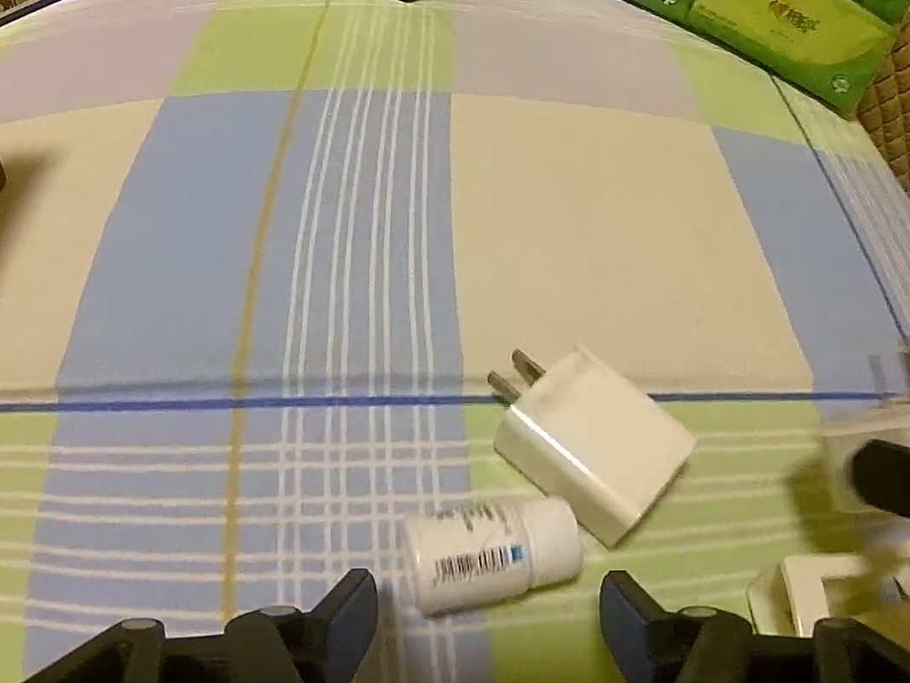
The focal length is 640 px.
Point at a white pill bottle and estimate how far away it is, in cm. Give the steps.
Pixel: (493, 556)
Endpoints: (408, 572), (579, 528)
Size in pixels = √((579 − 408)² + (572 − 528)²) = 177 px
Real size ≈ 4.8 cm
Distance = focal length × real size / size in pixels = 640 × 4.8 / 177 = 17.4 cm
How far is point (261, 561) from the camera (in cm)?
17.8
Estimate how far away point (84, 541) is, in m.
0.169
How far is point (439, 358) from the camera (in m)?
0.219
